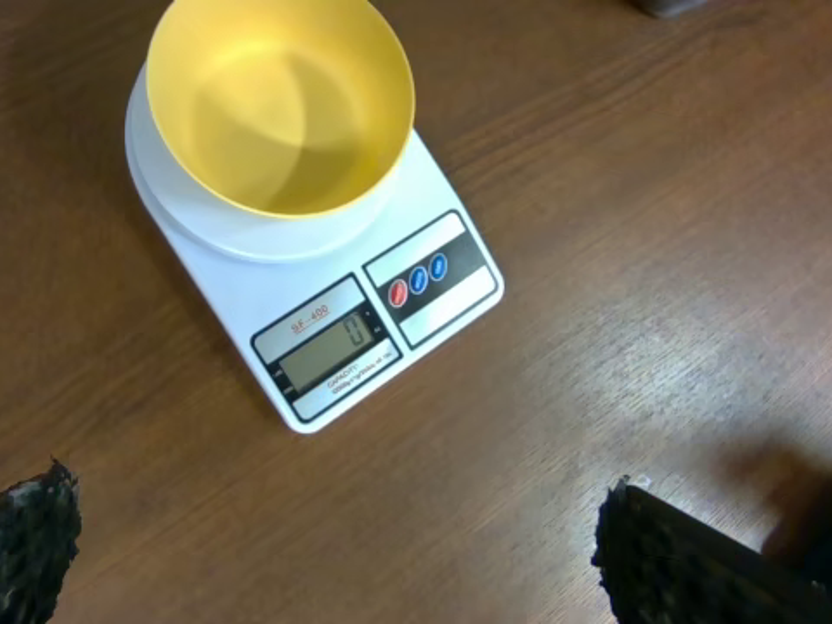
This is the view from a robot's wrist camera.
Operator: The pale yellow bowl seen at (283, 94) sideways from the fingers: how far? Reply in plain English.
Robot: The left/right gap between the gripper fingers and the pale yellow bowl seen at (283, 94) measures 34 mm left.
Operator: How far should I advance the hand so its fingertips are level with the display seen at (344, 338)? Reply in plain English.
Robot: In the gripper's forward direction, the gap from the tips to the display seen at (344, 338) measures 201 mm.
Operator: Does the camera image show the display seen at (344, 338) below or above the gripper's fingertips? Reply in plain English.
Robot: In the camera image, the display seen at (344, 338) is above the gripper's fingertips.
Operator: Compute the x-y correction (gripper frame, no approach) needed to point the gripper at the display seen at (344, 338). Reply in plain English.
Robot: To line the gripper up with the display seen at (344, 338) in its own frame, it should move 2 mm left and 77 mm down.
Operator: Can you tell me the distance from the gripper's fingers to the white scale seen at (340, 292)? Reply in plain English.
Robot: Measured at the fingertips, my distance to the white scale seen at (340, 292) is 218 mm.
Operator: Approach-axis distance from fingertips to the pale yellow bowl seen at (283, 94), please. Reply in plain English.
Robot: Counting only the direction the gripper points, the pale yellow bowl seen at (283, 94) is ahead of the jaw tips by 242 mm.
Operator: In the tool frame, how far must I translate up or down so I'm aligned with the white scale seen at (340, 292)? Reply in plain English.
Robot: The up/down move of the end effector in its own frame that lines it up with the white scale seen at (340, 292) is 54 mm down.
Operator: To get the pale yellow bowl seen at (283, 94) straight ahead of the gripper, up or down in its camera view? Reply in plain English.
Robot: To be aimed dead at the pale yellow bowl seen at (283, 94), I should move in my camera view up.
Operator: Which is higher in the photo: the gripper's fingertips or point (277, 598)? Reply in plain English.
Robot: The gripper's fingertips are higher in the photo.
